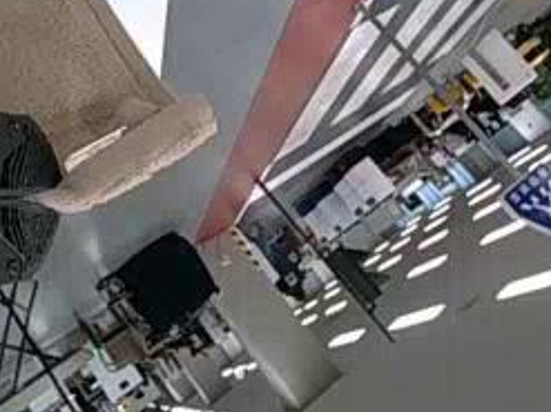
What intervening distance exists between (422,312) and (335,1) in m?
4.754

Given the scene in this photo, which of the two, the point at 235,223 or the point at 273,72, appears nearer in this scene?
the point at 273,72

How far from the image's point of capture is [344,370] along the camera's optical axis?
6734 mm

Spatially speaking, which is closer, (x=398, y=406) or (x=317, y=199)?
(x=398, y=406)

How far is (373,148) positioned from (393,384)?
482.7 centimetres

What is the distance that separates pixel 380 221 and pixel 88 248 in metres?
8.542

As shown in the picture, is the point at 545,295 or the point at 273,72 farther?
the point at 545,295

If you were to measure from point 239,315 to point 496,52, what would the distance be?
17.014 feet

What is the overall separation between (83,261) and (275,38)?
8.034 ft

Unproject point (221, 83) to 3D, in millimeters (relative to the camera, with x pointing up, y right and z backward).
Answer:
(749, -333, -2918)

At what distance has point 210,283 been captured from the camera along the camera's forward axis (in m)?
4.975

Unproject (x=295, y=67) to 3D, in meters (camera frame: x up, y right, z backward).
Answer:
(1.020, 0.137, -3.578)

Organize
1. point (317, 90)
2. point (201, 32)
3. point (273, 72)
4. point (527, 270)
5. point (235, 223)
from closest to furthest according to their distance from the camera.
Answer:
point (201, 32) → point (273, 72) → point (317, 90) → point (527, 270) → point (235, 223)

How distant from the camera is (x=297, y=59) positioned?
11.251 ft

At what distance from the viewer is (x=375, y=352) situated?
257.90 inches

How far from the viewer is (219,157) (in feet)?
13.443

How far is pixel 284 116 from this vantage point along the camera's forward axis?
14.422ft

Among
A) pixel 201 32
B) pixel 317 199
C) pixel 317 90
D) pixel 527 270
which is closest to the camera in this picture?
pixel 201 32

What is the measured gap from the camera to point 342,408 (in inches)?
221.07

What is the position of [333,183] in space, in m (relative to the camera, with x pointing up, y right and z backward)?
(0.426, 1.066, -9.362)

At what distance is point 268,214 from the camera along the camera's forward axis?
854.4 cm

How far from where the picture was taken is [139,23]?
23.12 inches

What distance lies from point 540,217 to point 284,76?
6.163ft
